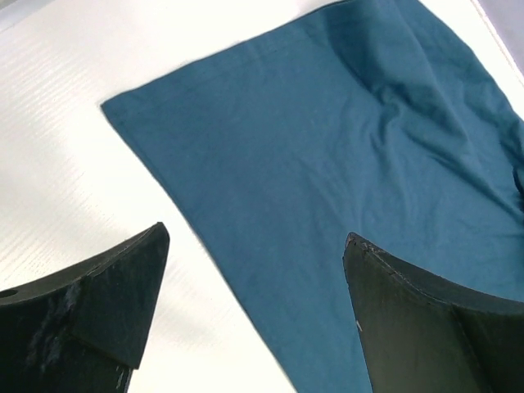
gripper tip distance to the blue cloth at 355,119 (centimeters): 24.6
